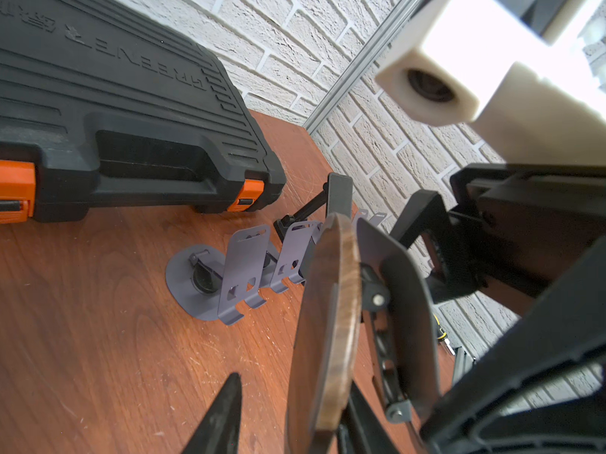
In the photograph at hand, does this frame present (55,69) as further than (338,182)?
No

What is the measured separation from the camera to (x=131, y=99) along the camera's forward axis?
241 mm

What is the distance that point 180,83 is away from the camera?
315mm

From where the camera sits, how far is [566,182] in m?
0.101

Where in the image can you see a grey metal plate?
(400, 295)

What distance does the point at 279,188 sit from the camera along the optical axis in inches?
14.31

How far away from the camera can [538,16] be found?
81 millimetres

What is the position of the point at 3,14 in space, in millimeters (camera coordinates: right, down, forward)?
(-238, -159, 195)

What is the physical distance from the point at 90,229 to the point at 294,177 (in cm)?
38.3

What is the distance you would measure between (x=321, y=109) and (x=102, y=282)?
719 mm

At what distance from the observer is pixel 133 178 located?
0.810ft

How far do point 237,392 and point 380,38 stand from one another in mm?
812

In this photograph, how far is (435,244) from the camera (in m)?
0.168

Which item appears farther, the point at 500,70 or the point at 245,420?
the point at 245,420

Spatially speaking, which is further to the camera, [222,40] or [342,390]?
[222,40]

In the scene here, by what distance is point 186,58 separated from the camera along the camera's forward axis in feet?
1.174

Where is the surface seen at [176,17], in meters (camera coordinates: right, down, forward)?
(-0.201, -0.311, 0.402)

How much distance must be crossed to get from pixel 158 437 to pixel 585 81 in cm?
28.6
